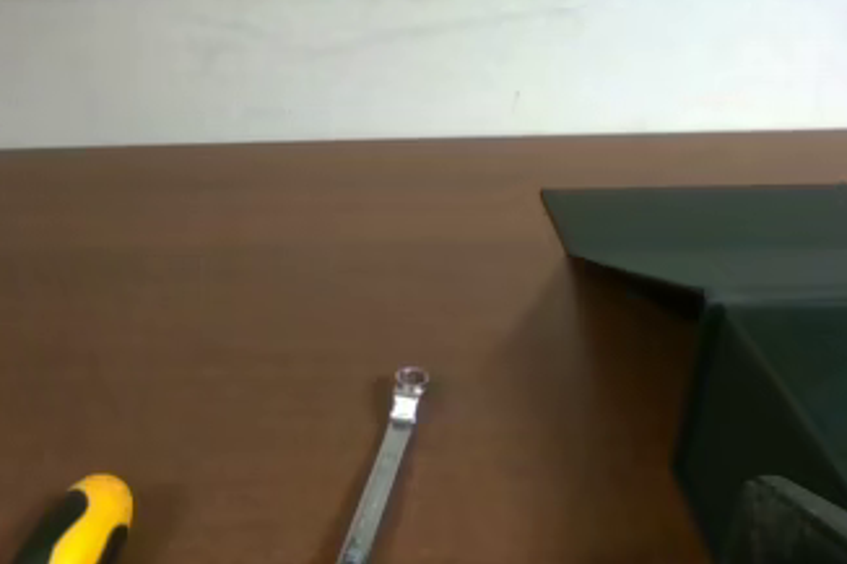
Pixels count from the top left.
**Tearing strips off a print of this image starting at its bottom, which of the silver wrench at (401, 419) or the yellow-and-black tool handle at (66, 554) is torn away first?**
the yellow-and-black tool handle

**If I pad the canvas so the yellow-and-black tool handle at (66, 554) ends up centred, which side needs the extra padding, left or right?**
left

**If this photo were rotated 180 degrees, which side of the yellow-and-black tool handle at (66, 554) would the silver wrench at (401, 419) be on: left or right?**
left

